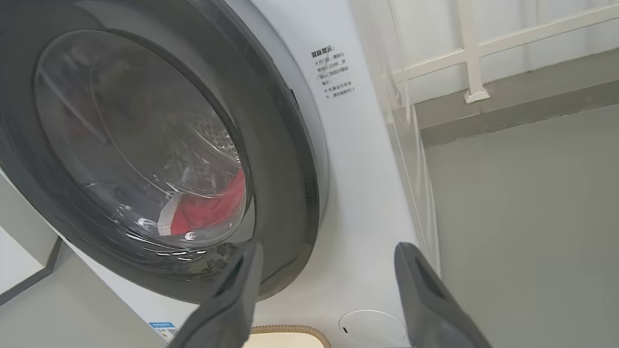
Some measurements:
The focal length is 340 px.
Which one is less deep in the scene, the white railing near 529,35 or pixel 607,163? pixel 607,163
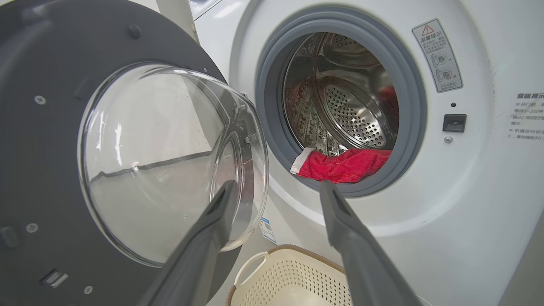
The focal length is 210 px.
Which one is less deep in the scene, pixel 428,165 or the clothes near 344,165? pixel 428,165
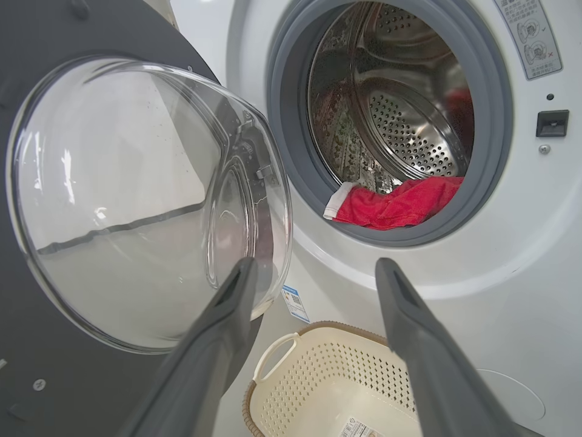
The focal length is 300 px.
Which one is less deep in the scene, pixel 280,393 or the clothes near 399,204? the clothes near 399,204
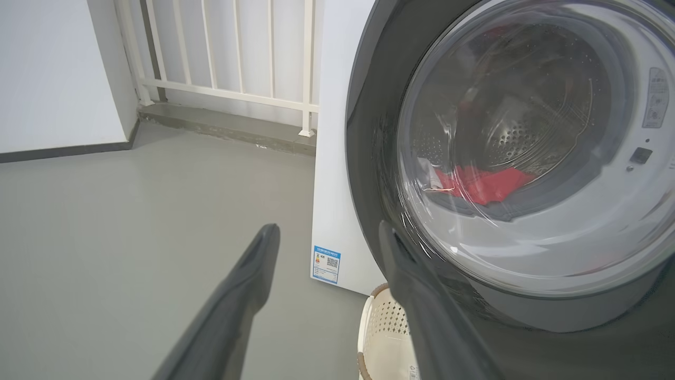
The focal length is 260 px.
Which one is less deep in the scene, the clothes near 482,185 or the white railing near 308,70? the clothes
